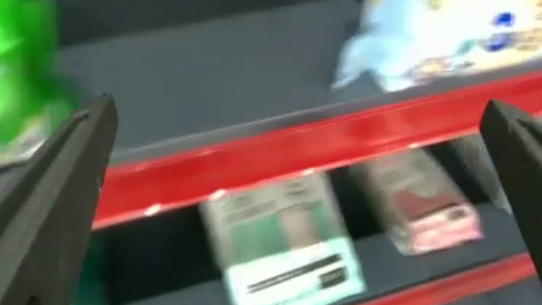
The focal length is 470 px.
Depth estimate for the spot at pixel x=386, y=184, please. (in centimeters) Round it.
approx. 75 centimeters
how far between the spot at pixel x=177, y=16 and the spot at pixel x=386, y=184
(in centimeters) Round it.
approx. 45 centimeters
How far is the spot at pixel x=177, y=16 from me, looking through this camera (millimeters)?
approx. 422 millimeters
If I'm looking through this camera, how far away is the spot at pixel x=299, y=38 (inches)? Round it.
approx. 16 inches
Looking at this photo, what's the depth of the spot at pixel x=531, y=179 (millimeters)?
approx. 107 millimeters
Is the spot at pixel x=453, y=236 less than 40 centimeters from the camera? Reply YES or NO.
NO
